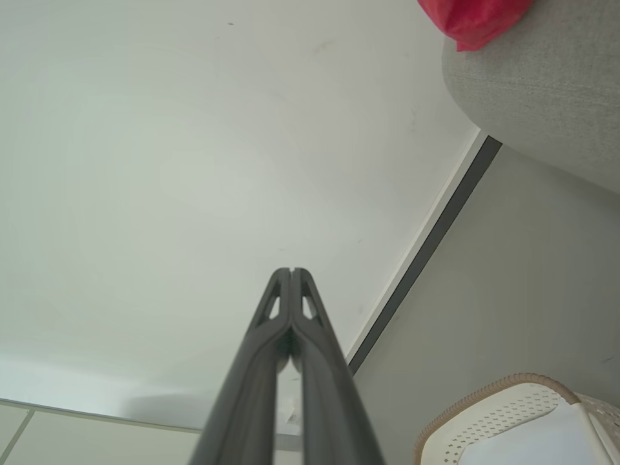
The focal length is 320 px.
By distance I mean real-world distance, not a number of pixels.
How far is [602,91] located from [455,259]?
23.49 inches

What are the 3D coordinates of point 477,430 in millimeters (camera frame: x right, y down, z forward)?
(262, 309, 473)

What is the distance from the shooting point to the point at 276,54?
1.930 feet

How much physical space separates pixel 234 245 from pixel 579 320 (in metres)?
0.666

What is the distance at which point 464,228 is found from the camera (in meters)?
0.754

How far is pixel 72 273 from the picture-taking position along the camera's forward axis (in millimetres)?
743

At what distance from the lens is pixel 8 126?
1.897 ft

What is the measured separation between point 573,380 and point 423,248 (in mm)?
423

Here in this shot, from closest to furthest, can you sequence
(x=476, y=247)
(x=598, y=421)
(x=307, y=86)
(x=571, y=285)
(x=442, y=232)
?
1. (x=598, y=421)
2. (x=571, y=285)
3. (x=307, y=86)
4. (x=476, y=247)
5. (x=442, y=232)

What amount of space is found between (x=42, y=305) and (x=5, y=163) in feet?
1.252

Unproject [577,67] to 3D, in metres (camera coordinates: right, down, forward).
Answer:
(0.175, -0.108, 0.214)

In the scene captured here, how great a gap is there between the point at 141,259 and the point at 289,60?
21.87 inches

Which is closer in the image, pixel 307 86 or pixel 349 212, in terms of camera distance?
pixel 307 86

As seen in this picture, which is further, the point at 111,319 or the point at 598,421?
the point at 111,319

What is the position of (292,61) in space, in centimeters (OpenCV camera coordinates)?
(-3.4, -31.2, 59.6)

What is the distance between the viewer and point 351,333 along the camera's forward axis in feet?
3.126

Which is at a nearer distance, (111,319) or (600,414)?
(600,414)

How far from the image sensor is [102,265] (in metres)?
0.745

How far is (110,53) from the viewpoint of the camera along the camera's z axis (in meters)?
0.552

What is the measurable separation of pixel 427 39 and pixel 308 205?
0.386 meters

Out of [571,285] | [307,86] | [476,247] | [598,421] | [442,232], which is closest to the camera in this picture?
[598,421]

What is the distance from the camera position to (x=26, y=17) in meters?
0.508

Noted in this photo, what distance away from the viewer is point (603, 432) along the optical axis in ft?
0.919
